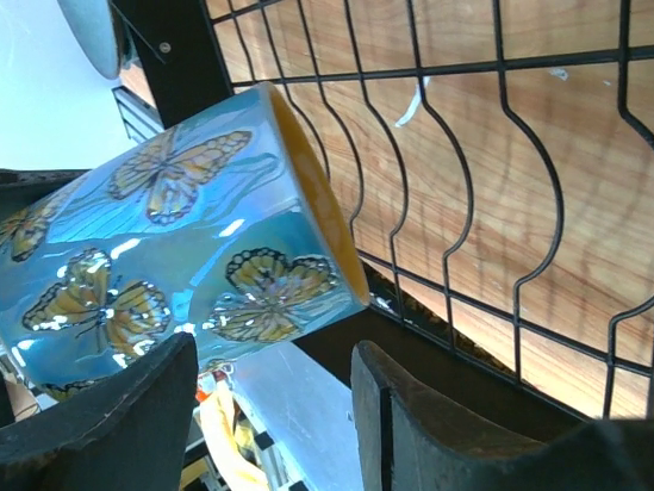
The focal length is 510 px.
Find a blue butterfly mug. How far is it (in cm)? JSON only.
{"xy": [191, 241], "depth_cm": 14.3}
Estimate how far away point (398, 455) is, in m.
0.077
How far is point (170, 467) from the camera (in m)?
0.115
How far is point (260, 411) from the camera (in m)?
0.830
